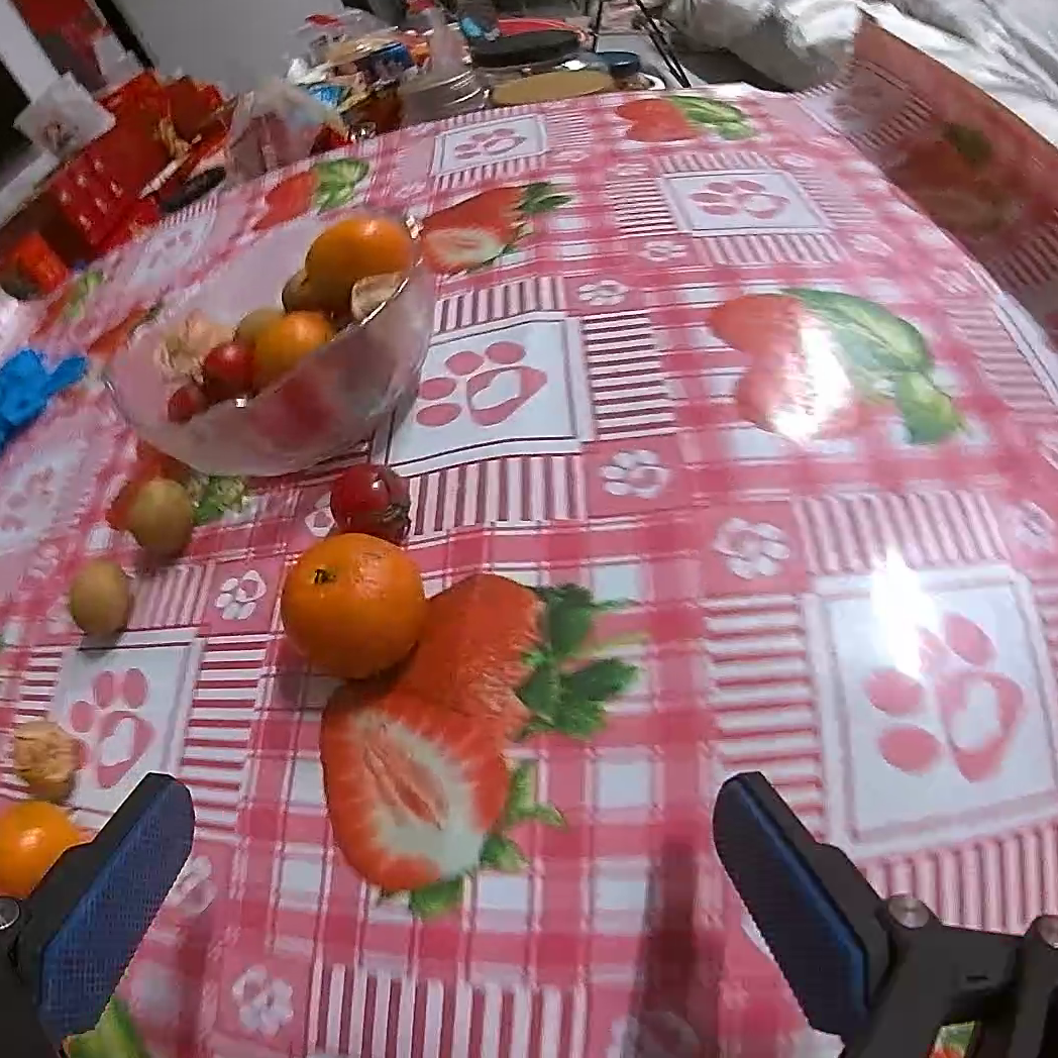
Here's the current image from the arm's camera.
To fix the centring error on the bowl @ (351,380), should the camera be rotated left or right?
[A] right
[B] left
B
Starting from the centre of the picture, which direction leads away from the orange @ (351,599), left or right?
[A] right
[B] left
A
